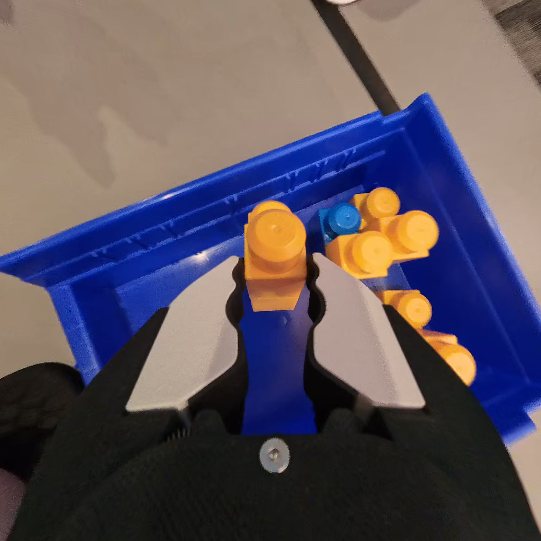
By how much does the camera's distance to the spot at (500,363) exceed its distance to the spot at (356,510)? Use a full sentence.

The depth of the spot at (500,363) exceeds that of the spot at (356,510) by 147 mm.

Taking depth into account, what's the distance between the spot at (170,238) and the spot at (189,326)? Use a full sentence.

Between the spot at (170,238) and the spot at (189,326), the distance is 132 mm.

What depth does the camera see the spot at (506,126) at? Use a full sentence.

The spot at (506,126) has a depth from the camera of 279 mm.

I wonder if the spot at (122,471) is further away from the camera than the spot at (189,326). Reply YES or NO.

NO

For this photo, is the spot at (278,397) or the spot at (170,238) closer to the camera? Use a full sentence.

Depth-wise, of the spot at (278,397) and the spot at (170,238), the nearer is the spot at (170,238).

